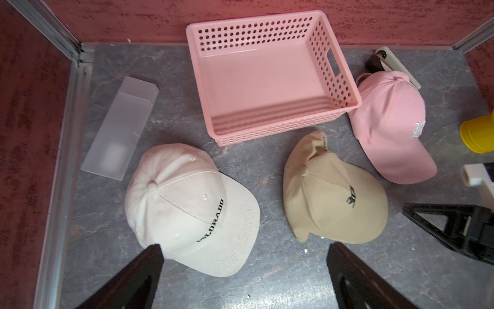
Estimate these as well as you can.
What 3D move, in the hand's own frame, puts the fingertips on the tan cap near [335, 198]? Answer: 163 millimeters to the right, 122 millimeters down, 182 millimeters forward
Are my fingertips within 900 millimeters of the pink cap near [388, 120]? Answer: yes
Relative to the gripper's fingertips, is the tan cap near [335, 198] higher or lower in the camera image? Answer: higher
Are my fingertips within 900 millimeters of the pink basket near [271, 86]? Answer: yes
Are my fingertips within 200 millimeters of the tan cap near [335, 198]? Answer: no
